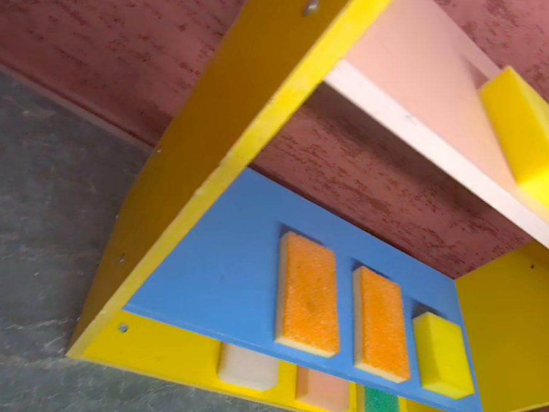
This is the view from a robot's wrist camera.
Q1. If this photo were flipped upside down, would the orange sponge located at 305,313 appear above the yellow sponge located at 546,163?
A1. yes

Q2. If I drag the yellow sponge located at 546,163 straight away from the orange sponge located at 305,313, which way does it move in the image, right or left?
A2. right

Q3. To push the yellow sponge located at 546,163 toward the orange sponge located at 305,313, should I put my hand on the right or left side of the yellow sponge located at 546,163, as seen from the camera?
A3. right

